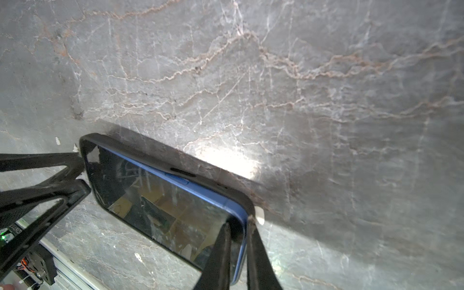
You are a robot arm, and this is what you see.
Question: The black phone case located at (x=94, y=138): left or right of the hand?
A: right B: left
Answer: B

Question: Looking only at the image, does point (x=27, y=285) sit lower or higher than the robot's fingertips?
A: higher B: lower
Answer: B

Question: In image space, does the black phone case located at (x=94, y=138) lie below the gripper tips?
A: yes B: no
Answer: B

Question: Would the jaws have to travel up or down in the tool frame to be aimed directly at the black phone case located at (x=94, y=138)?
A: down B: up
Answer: B

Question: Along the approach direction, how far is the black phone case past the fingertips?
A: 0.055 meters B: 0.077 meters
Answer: A

